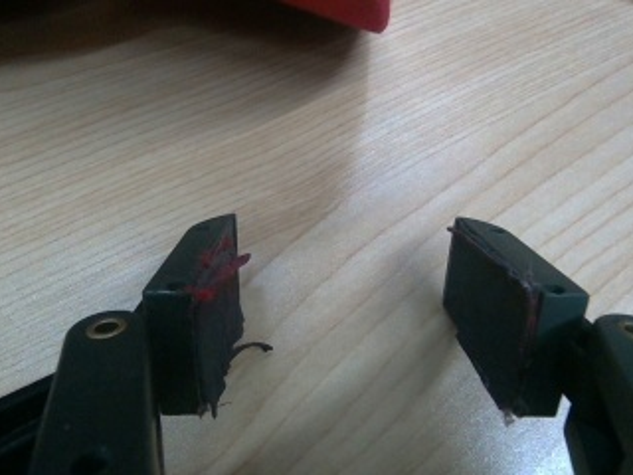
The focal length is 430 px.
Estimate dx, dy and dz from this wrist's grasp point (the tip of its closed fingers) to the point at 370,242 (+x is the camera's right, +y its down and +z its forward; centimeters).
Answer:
(0.8, -0.1, 0.3)

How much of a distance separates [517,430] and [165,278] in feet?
0.269

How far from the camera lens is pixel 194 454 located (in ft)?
0.296

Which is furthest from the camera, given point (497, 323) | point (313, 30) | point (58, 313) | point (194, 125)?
point (313, 30)

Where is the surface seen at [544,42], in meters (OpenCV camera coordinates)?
(0.080, -0.068, 0.152)

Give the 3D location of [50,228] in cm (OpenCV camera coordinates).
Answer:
(-7.1, -0.2, 11.3)

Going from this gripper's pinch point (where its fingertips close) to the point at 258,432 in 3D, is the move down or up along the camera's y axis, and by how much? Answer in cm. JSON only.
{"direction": "down", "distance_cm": 4.0}

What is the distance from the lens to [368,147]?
0.129 m

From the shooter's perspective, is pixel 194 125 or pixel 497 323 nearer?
pixel 497 323

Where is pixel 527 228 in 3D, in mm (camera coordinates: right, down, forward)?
(57, -2, 118)

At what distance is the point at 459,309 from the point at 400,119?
67mm

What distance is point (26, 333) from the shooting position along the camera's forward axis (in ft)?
0.329

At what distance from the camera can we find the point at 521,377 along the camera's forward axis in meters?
0.070

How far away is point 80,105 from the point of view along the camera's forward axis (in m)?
0.132

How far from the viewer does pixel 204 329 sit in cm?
6.9

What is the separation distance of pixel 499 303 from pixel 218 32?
12.9 centimetres

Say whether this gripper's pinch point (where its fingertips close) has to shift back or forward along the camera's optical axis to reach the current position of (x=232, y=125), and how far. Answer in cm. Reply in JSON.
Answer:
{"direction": "forward", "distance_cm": 1.9}

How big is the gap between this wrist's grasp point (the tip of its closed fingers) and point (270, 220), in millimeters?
21

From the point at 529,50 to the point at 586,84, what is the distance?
22mm

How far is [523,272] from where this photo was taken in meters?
0.071

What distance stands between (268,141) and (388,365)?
72 millimetres

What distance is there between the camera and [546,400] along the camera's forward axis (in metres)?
0.071

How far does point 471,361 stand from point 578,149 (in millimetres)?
79

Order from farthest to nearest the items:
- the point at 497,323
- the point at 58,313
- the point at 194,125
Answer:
the point at 194,125, the point at 58,313, the point at 497,323

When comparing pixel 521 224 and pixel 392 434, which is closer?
pixel 392 434

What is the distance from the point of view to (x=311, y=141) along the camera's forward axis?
0.423ft
